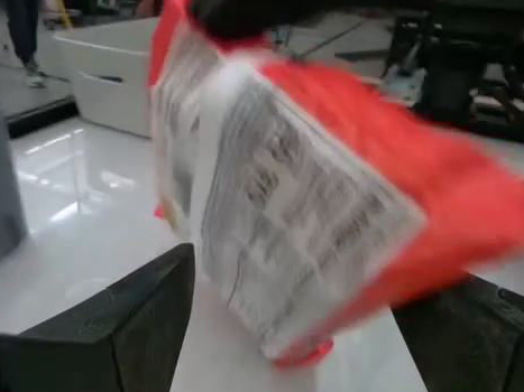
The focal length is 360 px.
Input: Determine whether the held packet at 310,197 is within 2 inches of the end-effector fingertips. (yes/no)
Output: Yes
